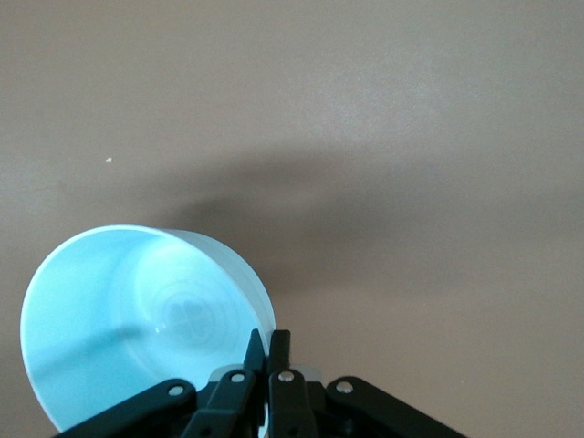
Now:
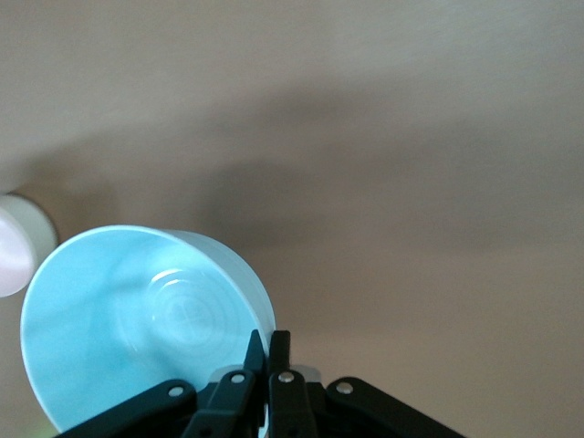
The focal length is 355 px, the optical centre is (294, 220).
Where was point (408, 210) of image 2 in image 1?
hidden
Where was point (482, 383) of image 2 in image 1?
out of view
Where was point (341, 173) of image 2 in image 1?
hidden
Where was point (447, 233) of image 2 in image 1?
hidden
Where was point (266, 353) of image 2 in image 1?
on the gripper
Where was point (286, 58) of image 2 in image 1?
[34, 205]
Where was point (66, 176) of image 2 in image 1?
out of view
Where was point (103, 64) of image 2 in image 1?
out of view
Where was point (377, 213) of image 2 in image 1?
hidden
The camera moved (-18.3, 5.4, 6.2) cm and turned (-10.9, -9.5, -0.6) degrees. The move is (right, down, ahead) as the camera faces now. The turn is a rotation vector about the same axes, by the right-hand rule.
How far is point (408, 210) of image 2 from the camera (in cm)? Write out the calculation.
Match in image 1: hidden, so can't triangulate
Depth ≈ 32.8 cm
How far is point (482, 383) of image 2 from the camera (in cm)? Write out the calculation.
Match in image 1: out of view, so can't triangulate
Depth ≈ 38.2 cm
